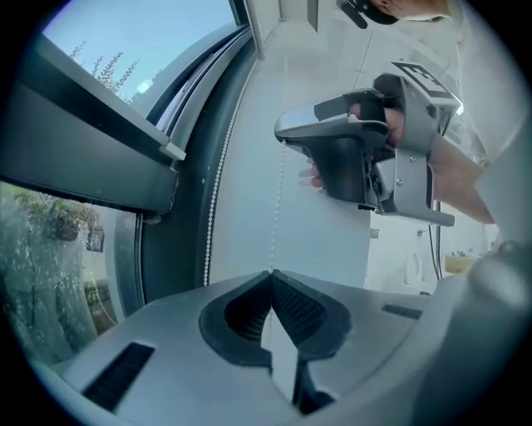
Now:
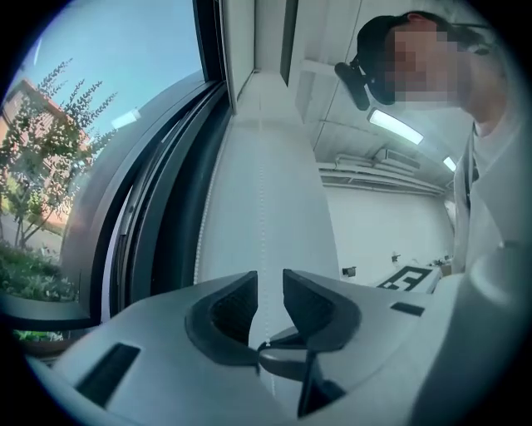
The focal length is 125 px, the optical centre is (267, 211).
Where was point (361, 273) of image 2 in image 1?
[384, 238]
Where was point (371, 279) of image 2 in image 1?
[393, 247]
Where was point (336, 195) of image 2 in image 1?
hidden
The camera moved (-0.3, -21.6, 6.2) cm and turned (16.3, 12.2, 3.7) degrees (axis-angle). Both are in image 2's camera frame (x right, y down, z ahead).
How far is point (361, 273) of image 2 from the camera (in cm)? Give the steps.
In image 1: (384, 238)
Lens distortion: too large to triangulate
Estimated depth ≈ 150.0 cm
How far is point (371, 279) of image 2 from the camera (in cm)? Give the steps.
In image 1: (393, 247)
Lens distortion: too large to triangulate
Estimated depth ≈ 145.1 cm
